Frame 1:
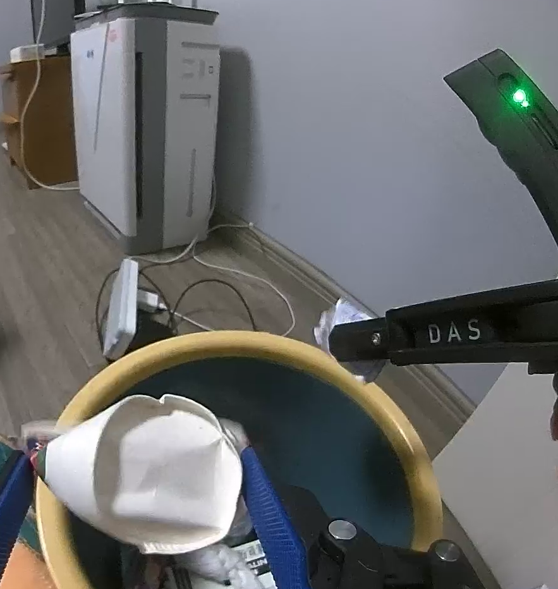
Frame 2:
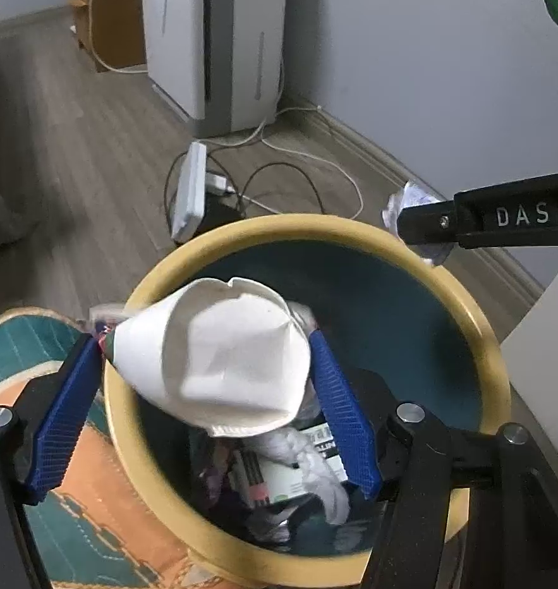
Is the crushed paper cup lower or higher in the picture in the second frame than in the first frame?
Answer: Higher.
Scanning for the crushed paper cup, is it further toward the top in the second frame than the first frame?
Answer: Yes.
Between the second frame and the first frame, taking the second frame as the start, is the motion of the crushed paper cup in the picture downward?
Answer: Yes.
